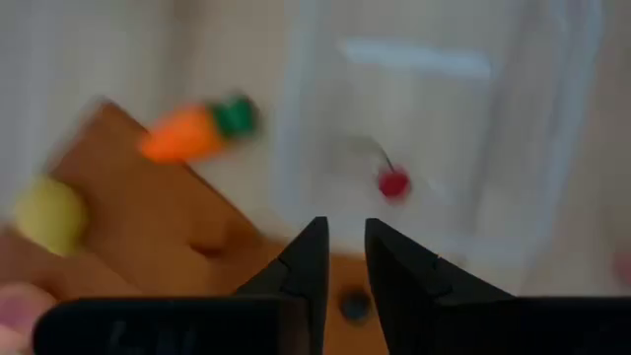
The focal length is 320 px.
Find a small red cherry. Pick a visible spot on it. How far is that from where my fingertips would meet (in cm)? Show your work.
Where the fingertips would meet: pixel (347, 236), depth ≈ 11.0 cm
Small red cherry: pixel (395, 183), depth ≈ 24.5 cm
Forward = object depth - fingertip depth = 24.5 - 11.0 = 13.5 cm
Right of the fingertips ≈ 5.0 cm
Down from the fingertips ≈ -1.7 cm
Distance = √(forward² + right² + down²) = √(13.5² + 5.0² + (-1.7)²) = 14.5 cm
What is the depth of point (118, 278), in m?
0.27
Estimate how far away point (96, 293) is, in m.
0.27
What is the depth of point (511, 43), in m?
0.25
